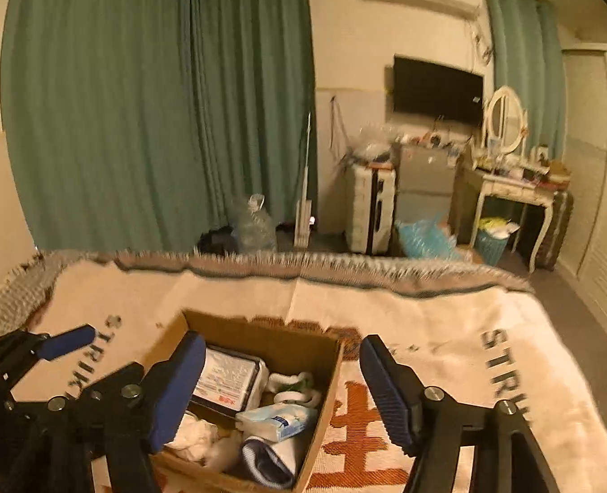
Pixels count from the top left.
[request] need distance the spot at pixel (267, 135) to the bed throw near (441, 322)
[reply] The distance is about 6.1 ft.
[request] Less than 2.9 ft between the lens and the bed throw near (441, 322)? Return a boolean.
[reply] true
[request] How far does the spot at pixel (267, 135) lie from the point of view of this shot?
[reply] I'd estimate 6.3 ft.
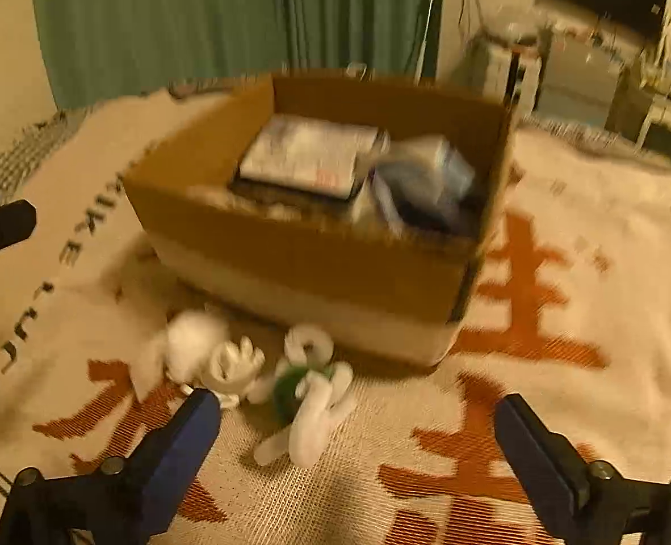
[request] need distance the spot at pixel (478, 359) to the cream blanket near (615, 277)
[reply] The distance is about 0.6 ft.
[request] Less than 0.27 ft between the lens and the spot at pixel (435, 404)? Return a boolean.
[reply] false
[request] How far does the cream blanket near (615, 277) lie from the point of view of this shot?
[reply] I'd estimate 0.8 ft.
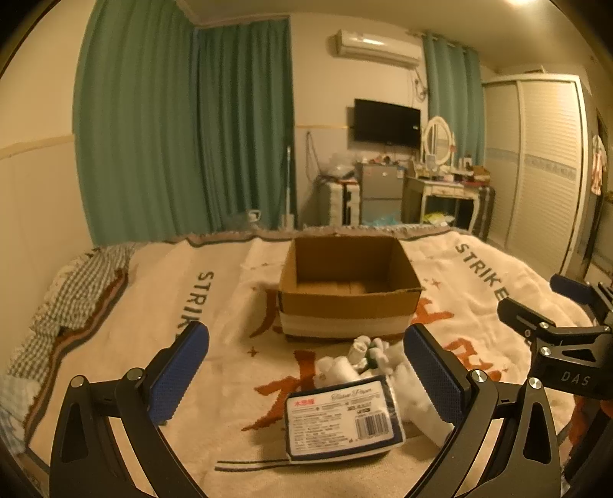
[request] need distance the tissue pack near (343, 420) to the spot at pixel (202, 125)
[reply] The distance is about 7.7 ft.
[request] Less than 0.4 ft between the lens and the tissue pack near (343, 420)? Return a boolean.
[reply] false
[request] How far does the spot at pixel (428, 208) lie from the point of view of this shot?
[reply] I'd estimate 6.8 ft.
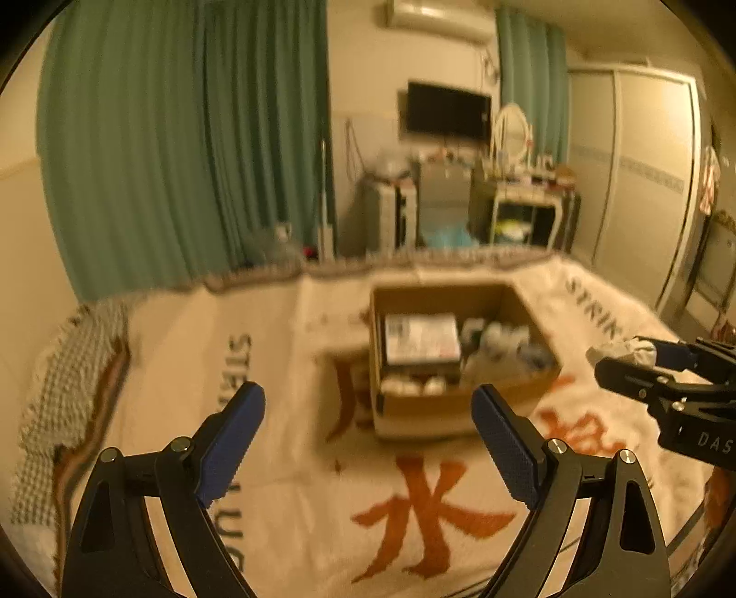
[request] need distance the spot at pixel (128, 363) to the box near (427, 409)
[reply] The distance is about 1.7 ft.
[request] Less than 1.9 ft between the lens and the box near (427, 409)? Return a boolean.
[reply] true
[request] How far does the spot at pixel (128, 363) lie from the point of view of this shot?
[reply] I'd estimate 1.3 ft.
